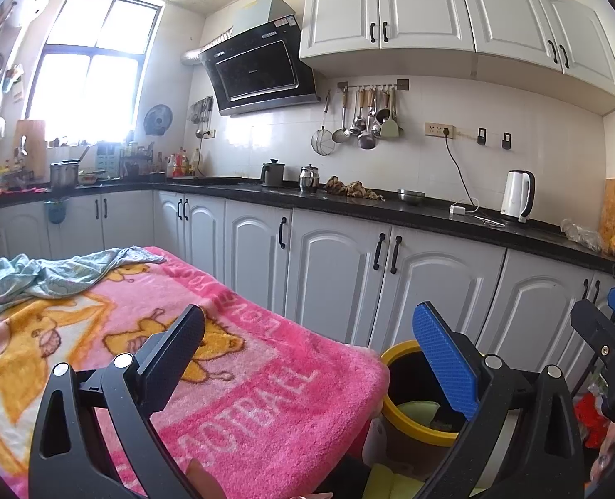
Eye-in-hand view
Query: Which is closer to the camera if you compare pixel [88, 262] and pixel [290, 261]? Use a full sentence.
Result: In this photo, of pixel [88, 262] and pixel [290, 261], the one closer to the camera is pixel [88, 262].
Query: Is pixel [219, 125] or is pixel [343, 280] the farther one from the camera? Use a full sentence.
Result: Looking at pixel [219, 125] and pixel [343, 280], the one further back is pixel [219, 125].
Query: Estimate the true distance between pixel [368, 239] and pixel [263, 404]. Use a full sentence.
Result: Taking depth into account, pixel [368, 239] and pixel [263, 404] are 68.5 centimeters apart.
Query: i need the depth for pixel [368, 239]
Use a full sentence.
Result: The depth of pixel [368, 239] is 85.8 centimeters.
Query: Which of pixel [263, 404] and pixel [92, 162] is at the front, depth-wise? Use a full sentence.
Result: Of pixel [263, 404] and pixel [92, 162], nearest the camera position is pixel [263, 404].
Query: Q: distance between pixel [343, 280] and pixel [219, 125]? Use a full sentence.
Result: The direct distance between pixel [343, 280] and pixel [219, 125] works out to 174.8 centimeters.
